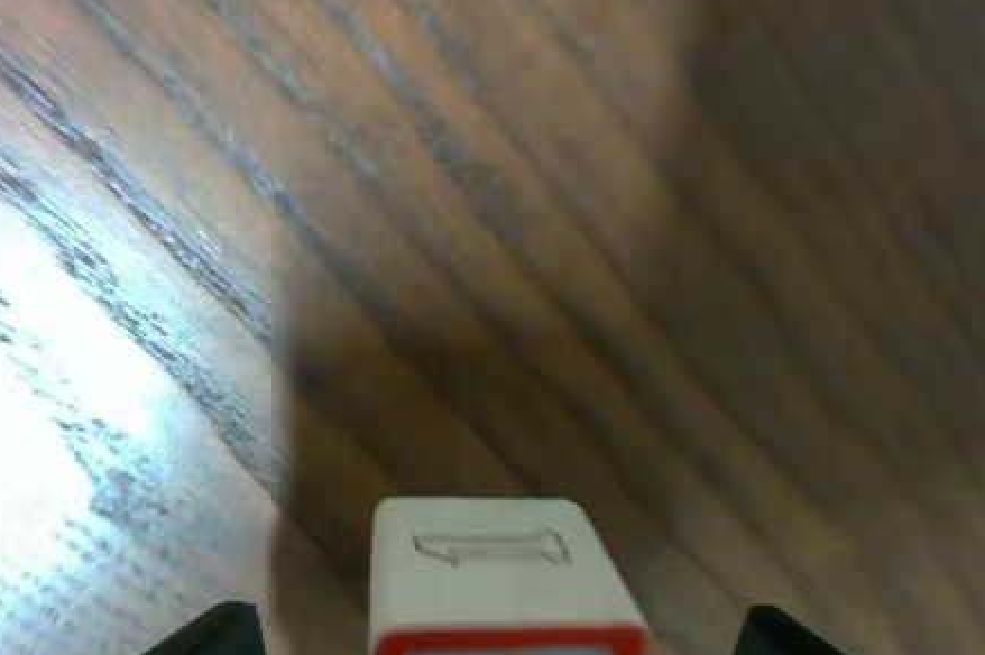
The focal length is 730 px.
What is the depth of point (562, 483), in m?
0.11
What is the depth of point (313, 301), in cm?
9.3
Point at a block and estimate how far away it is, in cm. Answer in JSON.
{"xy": [510, 629], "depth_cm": 7.5}
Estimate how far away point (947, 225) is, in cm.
10.3
